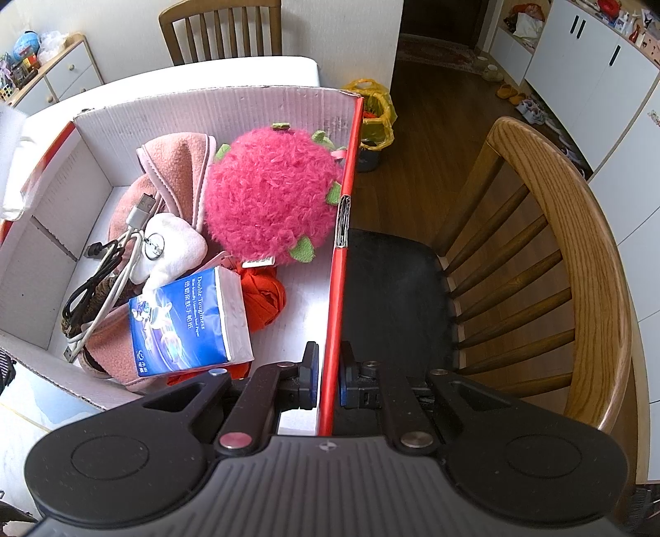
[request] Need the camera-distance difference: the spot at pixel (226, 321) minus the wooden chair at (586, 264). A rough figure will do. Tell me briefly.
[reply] About -100 millimetres.
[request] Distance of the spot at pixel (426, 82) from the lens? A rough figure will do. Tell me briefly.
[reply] Approximately 1656 millimetres.
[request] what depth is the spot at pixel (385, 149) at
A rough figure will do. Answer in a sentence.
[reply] The spot at pixel (385, 149) sits about 1307 millimetres away.
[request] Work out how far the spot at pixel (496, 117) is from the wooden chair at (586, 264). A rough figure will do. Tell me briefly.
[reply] Close to 1794 millimetres.
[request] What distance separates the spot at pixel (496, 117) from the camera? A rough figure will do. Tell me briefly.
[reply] Estimated at 1540 millimetres.
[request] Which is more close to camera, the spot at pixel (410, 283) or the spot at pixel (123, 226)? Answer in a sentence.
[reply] The nearer one is the spot at pixel (123, 226).
